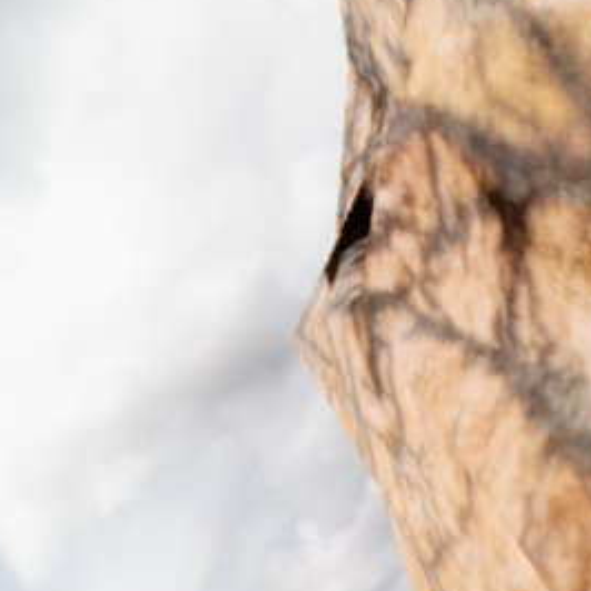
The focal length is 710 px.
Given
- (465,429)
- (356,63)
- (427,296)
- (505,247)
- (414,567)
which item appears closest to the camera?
(505,247)

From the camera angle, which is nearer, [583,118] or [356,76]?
[583,118]

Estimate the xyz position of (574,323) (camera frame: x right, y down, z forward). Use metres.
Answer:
(1.07, 0.10, 2.96)

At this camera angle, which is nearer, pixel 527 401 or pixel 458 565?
pixel 527 401

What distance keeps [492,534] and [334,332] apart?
2123 millimetres

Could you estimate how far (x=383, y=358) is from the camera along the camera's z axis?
4.46 m

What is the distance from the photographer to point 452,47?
313 centimetres

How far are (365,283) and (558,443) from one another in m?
1.70

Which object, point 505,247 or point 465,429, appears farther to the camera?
point 465,429

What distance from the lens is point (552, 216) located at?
2.90 m

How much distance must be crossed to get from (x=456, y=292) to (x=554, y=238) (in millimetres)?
758

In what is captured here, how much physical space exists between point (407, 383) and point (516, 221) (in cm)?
137

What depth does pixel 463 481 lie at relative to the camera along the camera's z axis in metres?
3.78

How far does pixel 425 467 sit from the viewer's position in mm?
4273

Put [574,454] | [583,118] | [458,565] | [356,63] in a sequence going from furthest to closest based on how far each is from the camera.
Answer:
[356,63] → [458,565] → [574,454] → [583,118]

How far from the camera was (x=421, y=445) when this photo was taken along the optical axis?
424 centimetres

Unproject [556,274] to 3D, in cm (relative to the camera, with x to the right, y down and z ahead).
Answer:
(101, -9, 297)

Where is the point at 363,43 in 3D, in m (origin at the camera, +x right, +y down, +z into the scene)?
(0.68, -2.61, 7.39)

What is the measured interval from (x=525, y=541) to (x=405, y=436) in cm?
142

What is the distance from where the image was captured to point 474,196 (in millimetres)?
3286

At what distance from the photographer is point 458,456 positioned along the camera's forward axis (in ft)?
11.6

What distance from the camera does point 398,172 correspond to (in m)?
3.78

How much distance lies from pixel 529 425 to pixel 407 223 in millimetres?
1202
